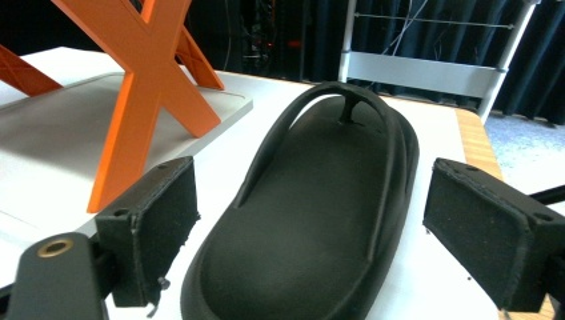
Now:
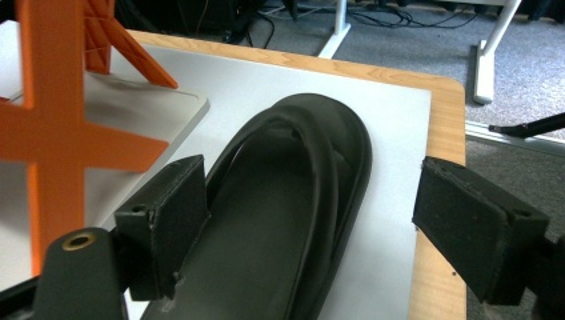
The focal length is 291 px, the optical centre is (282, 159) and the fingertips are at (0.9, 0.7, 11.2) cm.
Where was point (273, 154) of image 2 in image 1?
[324, 130]
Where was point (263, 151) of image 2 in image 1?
[312, 128]
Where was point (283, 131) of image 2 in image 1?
[329, 118]
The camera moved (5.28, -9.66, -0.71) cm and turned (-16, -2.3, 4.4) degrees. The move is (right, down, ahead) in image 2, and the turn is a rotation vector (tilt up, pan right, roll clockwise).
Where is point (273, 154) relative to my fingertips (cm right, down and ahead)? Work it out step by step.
In image 1: (324, 130)
Lens distortion: small
Corrected for the turn = (324, 130) rotated by (16, 2.3, -4.4) degrees = (334, 39)
Parallax in y = 39 − 154 = -115 px
Pixels from centre = 39 − 159 = -120 px
Depth = (focal length × move down − pixels from centre × move ahead) ÷ parallax = (291 × (-9.66) − (-120) × (-0.71)) ÷ (-115) = (-2811.06 − 85.2) ÷ (-115) = -2896.26 ÷ (-115) = 25.2 cm
Right of the camera = (x − centre x) × depth ÷ focal length = (273 − 282) × 25.2 ÷ 291 = -0.8 cm
Down from the camera = (y − centre y) × depth ÷ focal length = (154 − 159) × 25.2 ÷ 291 = -0.4 cm
From the fingertips = (right, down, depth) − fingertips = (-0.8, -0.4, 25.2) − (0.9, 0.7, 11.2) = (-1.7, -1.1, 14.0) cm
Between the fingers? no
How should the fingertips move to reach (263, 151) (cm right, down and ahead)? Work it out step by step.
In image 1: (312, 128)
Lens distortion: small
Corrected for the turn = (312, 128) rotated by (16, 2.3, -4.4) degrees = (321, 38)
Parallax in y = 38 − 151 = -113 px
Pixels from centre = 38 − 159 = -121 px
Depth = (focal length × move down − pixels from centre × move ahead) ÷ parallax = (291 × (-9.66) − (-121) × (-0.71)) ÷ (-113) = (-2811.06 − 85.91) ÷ (-113) = -2896.97 ÷ (-113) = 25.6 cm
Right of the camera = (x − centre x) × depth ÷ focal length = (263 − 282) × 25.6 ÷ 291 = -1.7 cm
Down from the camera = (y − centre y) × depth ÷ focal length = (151 − 159) × 25.6 ÷ 291 = -0.7 cm
From the fingertips = (right, down, depth) − fingertips = (-1.7, -0.7, 25.6) − (0.9, 0.7, 11.2) = (-2.6, -1.4, 14.4) cm
Between the fingers? no
